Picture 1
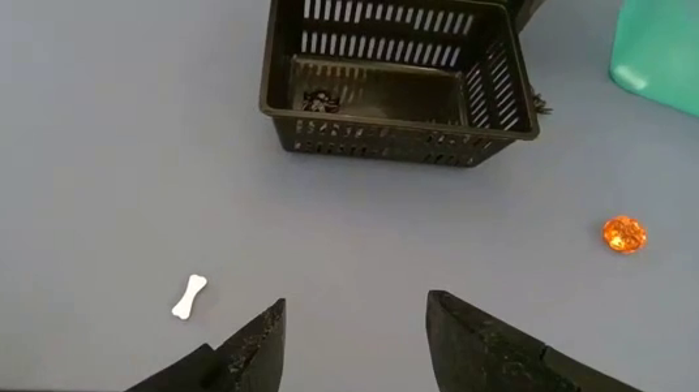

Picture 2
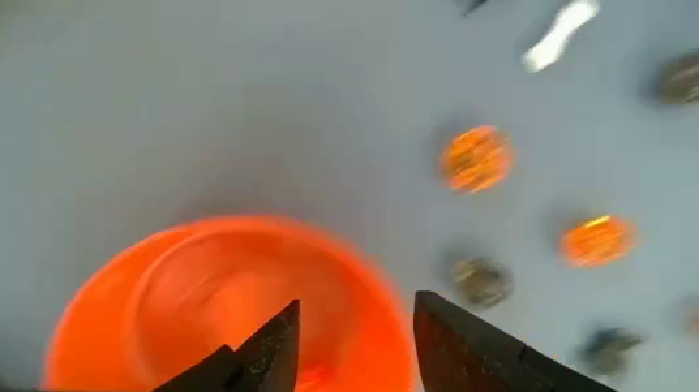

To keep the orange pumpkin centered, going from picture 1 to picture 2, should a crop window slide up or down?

up

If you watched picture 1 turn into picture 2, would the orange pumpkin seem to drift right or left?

left

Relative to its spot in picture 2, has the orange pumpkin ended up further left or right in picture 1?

right

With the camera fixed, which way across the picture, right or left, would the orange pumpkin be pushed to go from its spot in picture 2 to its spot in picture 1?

right

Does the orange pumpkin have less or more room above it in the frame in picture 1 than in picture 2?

more

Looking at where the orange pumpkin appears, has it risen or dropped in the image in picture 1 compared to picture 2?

dropped

